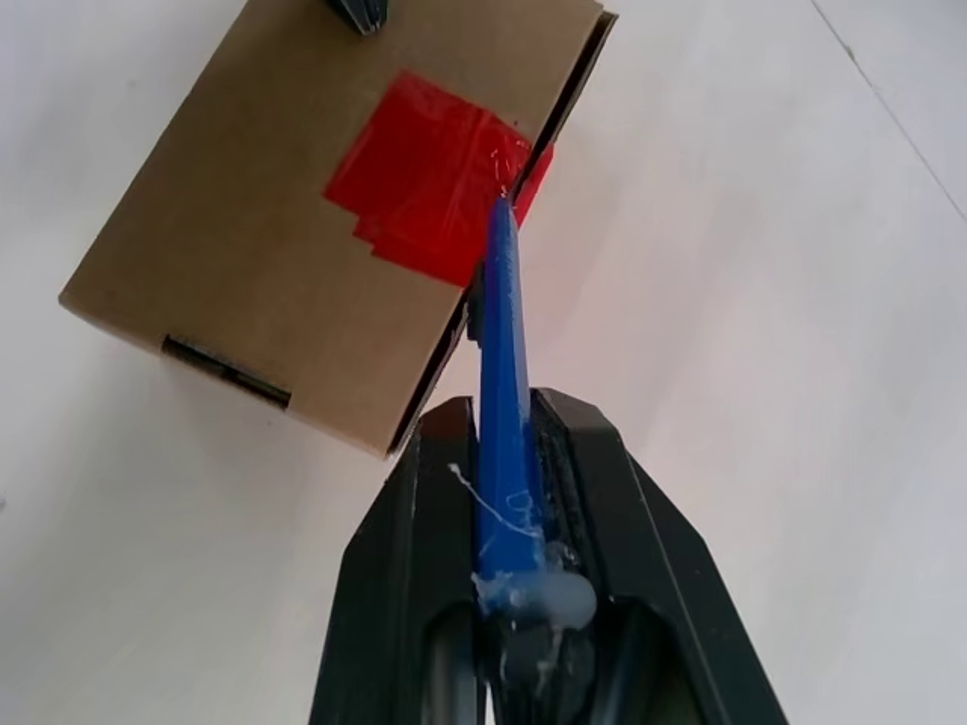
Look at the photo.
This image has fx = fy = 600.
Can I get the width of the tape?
3.6 cm
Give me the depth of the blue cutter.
9.0 cm
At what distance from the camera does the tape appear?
14.5 cm
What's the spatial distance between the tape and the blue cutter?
7.0 cm
